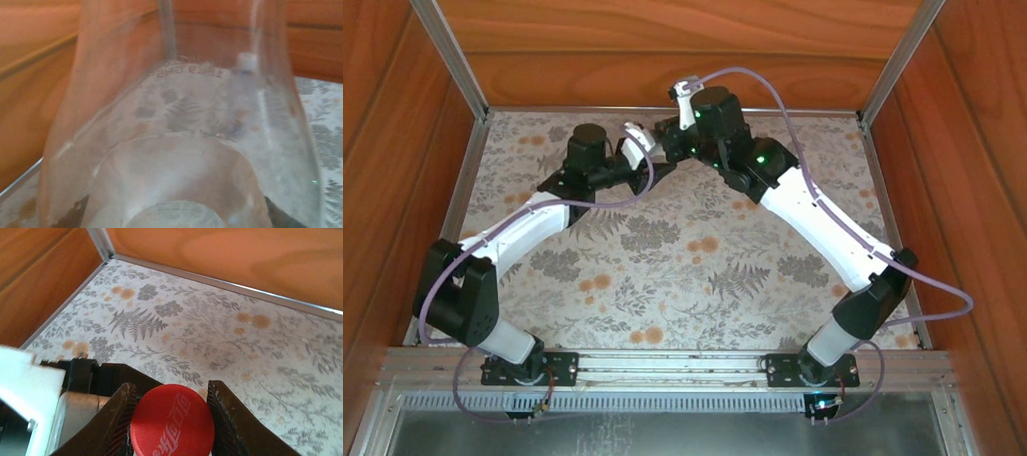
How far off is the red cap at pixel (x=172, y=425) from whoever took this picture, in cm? about 7.3 centimeters
